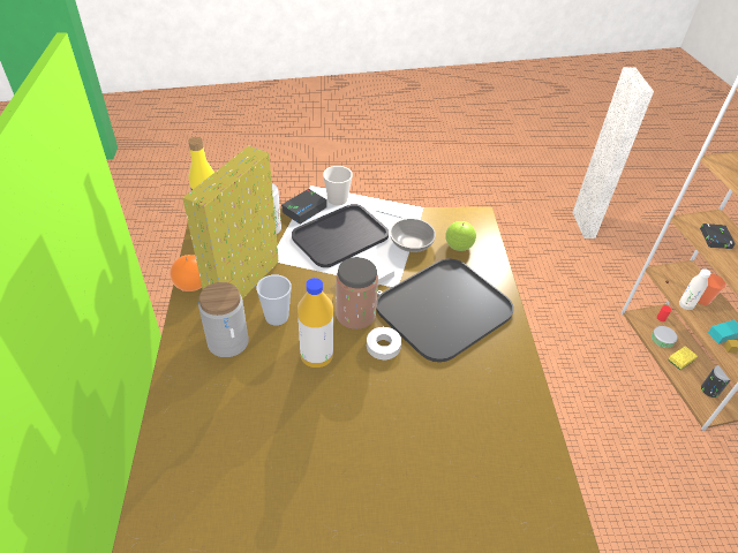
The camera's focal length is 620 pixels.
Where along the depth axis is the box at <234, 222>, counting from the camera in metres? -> 1.20
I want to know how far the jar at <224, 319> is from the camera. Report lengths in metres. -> 1.15
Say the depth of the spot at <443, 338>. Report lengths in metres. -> 1.29
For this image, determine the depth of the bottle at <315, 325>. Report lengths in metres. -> 1.13
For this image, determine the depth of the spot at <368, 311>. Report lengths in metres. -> 1.26
